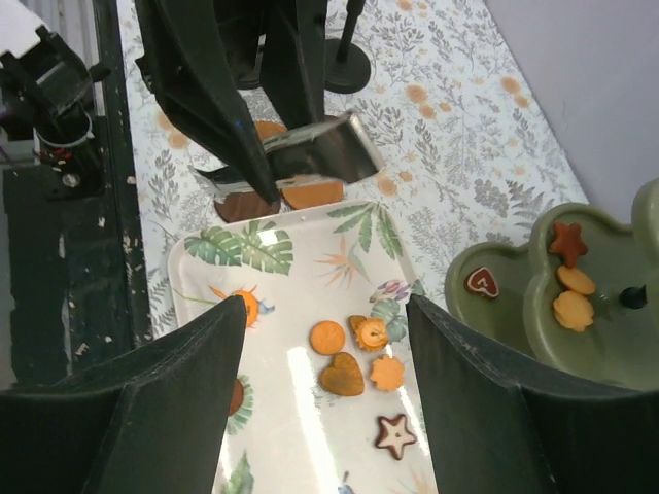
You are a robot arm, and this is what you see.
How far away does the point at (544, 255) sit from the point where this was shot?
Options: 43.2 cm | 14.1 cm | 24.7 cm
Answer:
43.2 cm
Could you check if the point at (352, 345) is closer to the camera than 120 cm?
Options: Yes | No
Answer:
Yes
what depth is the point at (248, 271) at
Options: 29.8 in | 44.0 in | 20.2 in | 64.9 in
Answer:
20.2 in
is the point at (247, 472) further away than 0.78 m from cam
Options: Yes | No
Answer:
No
